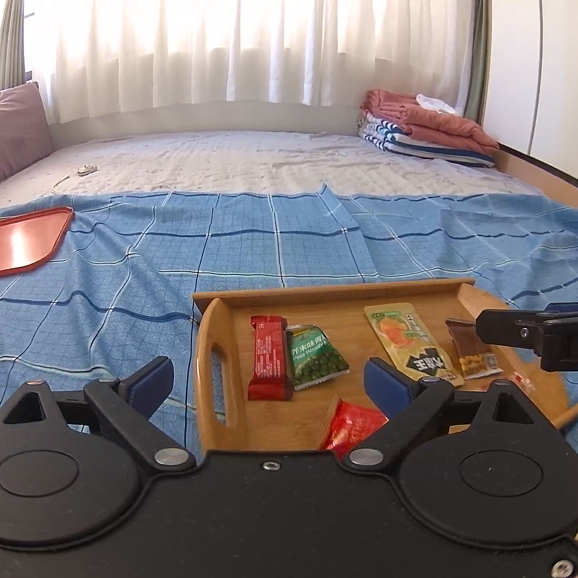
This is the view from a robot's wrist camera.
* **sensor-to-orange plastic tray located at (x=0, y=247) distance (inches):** 18.2
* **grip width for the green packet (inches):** 1.7
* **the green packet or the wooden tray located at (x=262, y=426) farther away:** green packet
